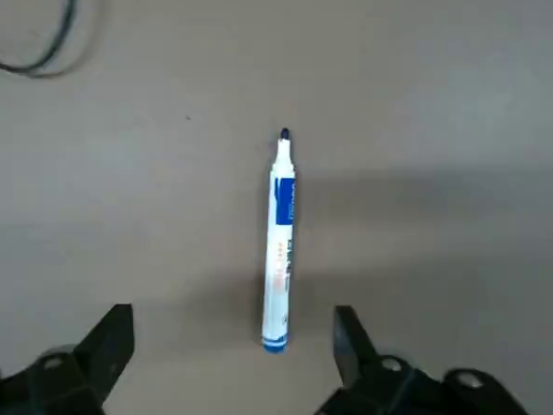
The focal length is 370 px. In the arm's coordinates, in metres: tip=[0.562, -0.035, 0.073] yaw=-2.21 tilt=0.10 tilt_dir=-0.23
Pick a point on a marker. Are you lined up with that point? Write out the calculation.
Marker: pixel (277, 247)
Going straight down, the gripper lands at: (248, 271)
Error right in the image ≈ 0.019 m
Error up in the image ≈ 0.017 m
Image right, in the arm's axes = (cos(yaw), sin(yaw)) = (cos(-2.21), sin(-2.21)) = (-0.597, -0.803)
Image up, in the arm's axes = (-sin(yaw), cos(yaw)) = (0.803, -0.597)
Move = error right * image right + error up * image up = 0.019 * (-0.597, -0.803) + 0.017 * (0.803, -0.597) = (0.002, -0.025) m
Target = tip + move = (0.562, -0.035) + (0.002, -0.025) = (0.564, -0.060) m
Distance to move = sqrt(0.002^2 + (-0.025)^2) = 0.025 m
Lined up (within 0.02 m)? 0.025 >= 0.02, so no
